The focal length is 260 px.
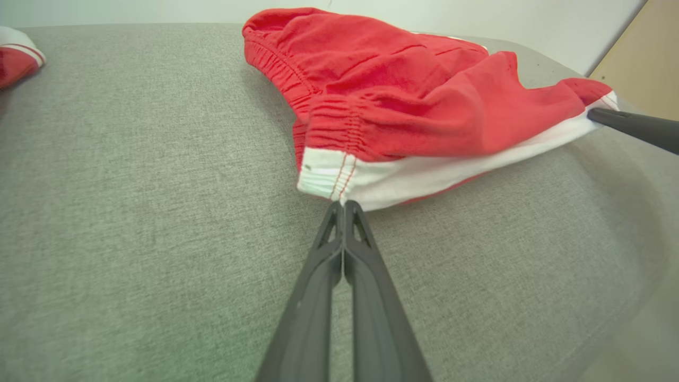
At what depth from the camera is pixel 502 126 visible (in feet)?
0.539

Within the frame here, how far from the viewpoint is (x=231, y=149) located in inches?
6.09

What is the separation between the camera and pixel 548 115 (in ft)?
0.616

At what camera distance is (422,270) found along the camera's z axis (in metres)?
0.133

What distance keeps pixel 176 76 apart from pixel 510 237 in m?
0.257

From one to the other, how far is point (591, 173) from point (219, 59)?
13.41 inches

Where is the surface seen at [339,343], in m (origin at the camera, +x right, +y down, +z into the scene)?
(0.001, 0.067, 0.107)

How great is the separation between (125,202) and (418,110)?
0.146m

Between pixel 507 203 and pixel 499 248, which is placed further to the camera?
pixel 507 203

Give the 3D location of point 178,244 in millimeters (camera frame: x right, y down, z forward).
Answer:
(-71, 28, 117)

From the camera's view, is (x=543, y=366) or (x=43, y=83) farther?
(x=43, y=83)

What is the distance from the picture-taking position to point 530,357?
0.389 ft

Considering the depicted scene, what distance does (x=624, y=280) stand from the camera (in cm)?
15.8

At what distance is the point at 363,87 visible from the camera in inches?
6.00

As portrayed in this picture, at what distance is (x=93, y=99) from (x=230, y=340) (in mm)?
175

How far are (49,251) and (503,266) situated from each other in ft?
0.723

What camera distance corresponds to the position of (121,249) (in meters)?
0.111

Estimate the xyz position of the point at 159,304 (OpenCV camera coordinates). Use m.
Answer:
(-0.070, 0.049, 0.102)

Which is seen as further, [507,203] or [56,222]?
[507,203]

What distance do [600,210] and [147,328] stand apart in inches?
11.66

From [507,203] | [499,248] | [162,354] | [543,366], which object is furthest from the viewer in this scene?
[507,203]

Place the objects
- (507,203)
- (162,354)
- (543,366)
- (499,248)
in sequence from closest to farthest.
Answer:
(162,354)
(543,366)
(499,248)
(507,203)

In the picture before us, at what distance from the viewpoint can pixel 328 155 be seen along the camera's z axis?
0.356 feet
